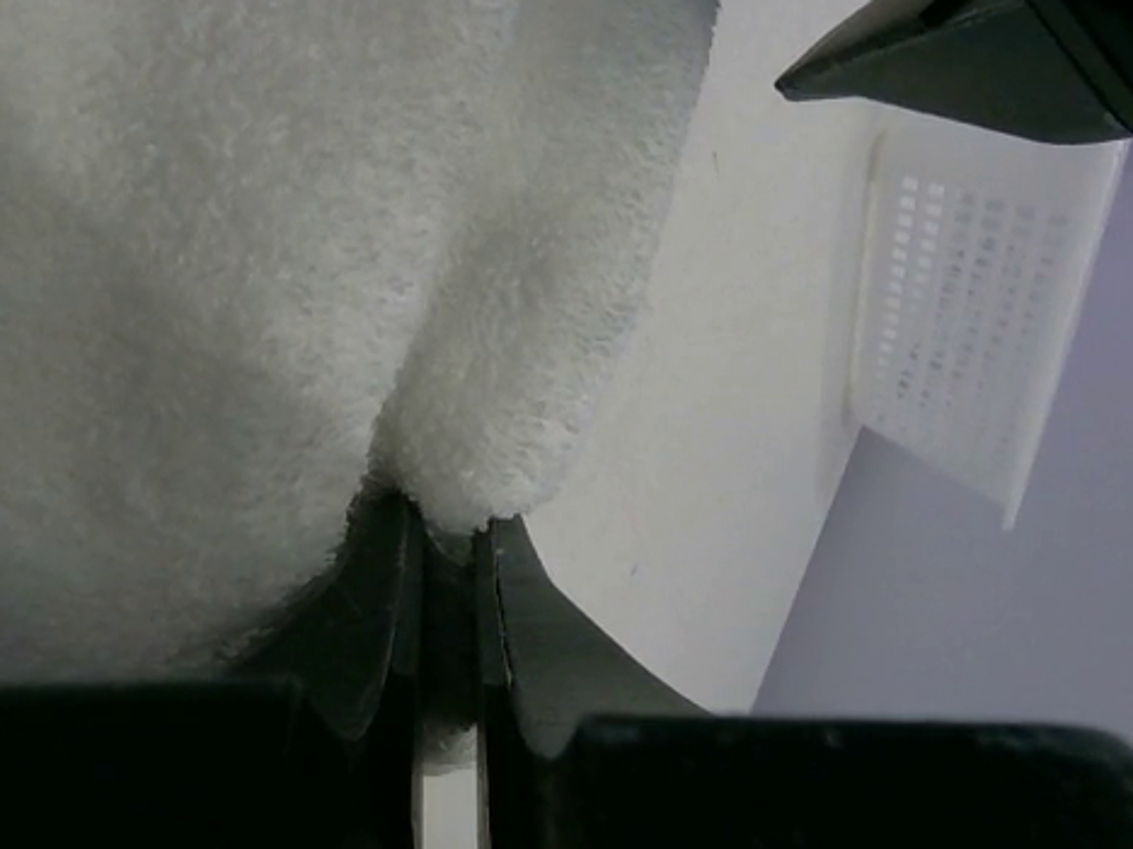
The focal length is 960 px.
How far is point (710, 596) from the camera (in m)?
0.445
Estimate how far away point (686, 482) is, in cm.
36.9
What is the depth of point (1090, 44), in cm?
9.4
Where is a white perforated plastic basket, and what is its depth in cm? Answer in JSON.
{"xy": [986, 223], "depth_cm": 44.9}
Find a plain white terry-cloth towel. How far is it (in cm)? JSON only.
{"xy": [158, 177], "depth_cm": 9.7}
